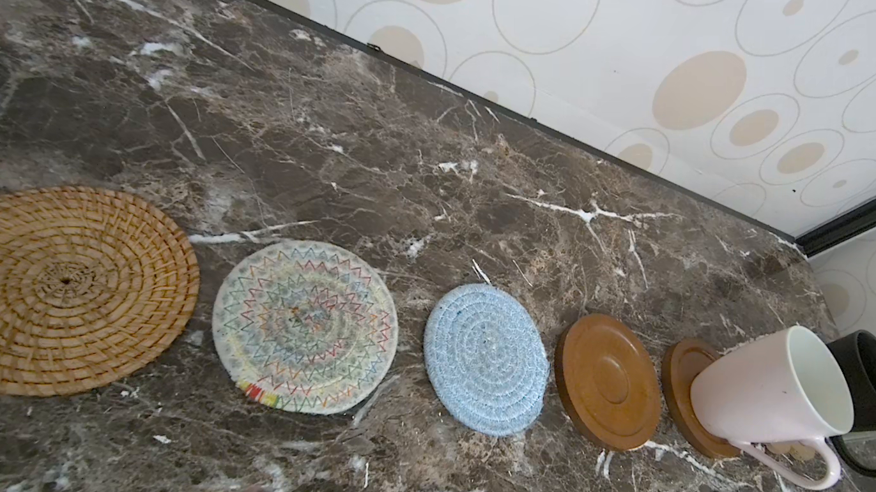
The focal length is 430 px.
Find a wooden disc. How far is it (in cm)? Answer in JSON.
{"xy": [602, 362], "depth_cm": 37.5}
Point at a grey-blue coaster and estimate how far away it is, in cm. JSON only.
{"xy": [487, 364], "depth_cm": 31.7}
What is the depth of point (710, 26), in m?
0.447
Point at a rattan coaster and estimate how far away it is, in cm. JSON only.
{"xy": [53, 282], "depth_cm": 21.3}
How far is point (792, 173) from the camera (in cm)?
64.4
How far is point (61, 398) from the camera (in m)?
0.201
